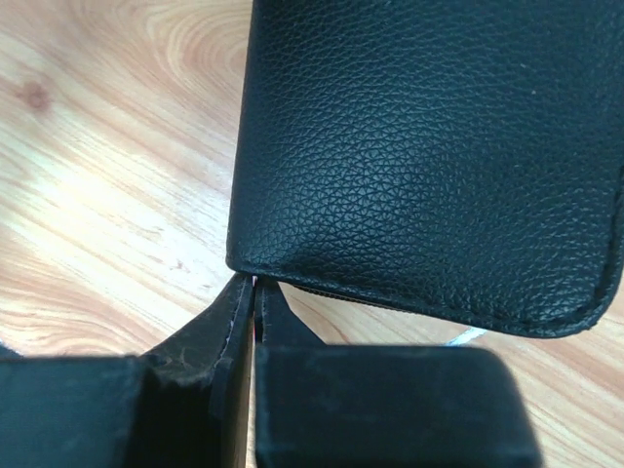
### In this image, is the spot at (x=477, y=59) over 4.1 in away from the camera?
yes

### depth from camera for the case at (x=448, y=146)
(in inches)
5.3 in

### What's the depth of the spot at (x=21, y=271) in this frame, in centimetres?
18.4 cm

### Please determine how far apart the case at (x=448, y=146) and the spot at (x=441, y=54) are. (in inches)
1.2 in

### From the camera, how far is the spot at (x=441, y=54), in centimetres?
13.5 cm

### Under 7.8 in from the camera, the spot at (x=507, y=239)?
yes

